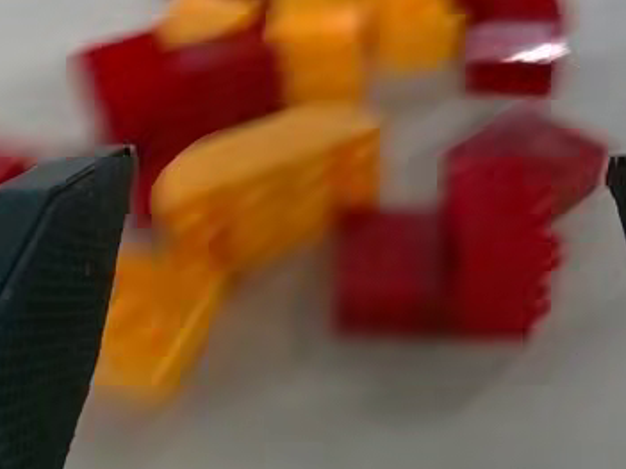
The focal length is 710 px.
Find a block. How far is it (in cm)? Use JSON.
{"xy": [254, 191], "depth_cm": 18.3}
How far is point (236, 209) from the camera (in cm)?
18.3
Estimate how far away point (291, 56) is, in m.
0.24
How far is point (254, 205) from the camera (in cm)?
18.5
